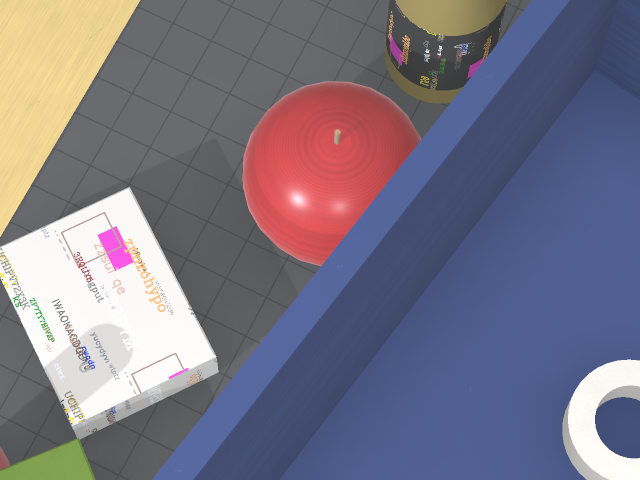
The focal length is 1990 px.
From the lens, the box at [105, 313] is about 85.5 cm away.
From the lens, pixel [239, 220] is about 89.8 cm away.
The vector from pixel [18, 315] to the box at [105, 313] has a length of 4.3 cm.
The camera is separated from pixel [260, 205] by 84.6 cm.
Pixel [243, 452] is at a depth of 73.8 cm.
Pixel [312, 478] has a depth from the camera of 85.6 cm.
In this image, the depth of pixel [506, 17] is roughly 93.4 cm.
The distance between the camera and pixel [18, 315] comes out to 87.1 cm.
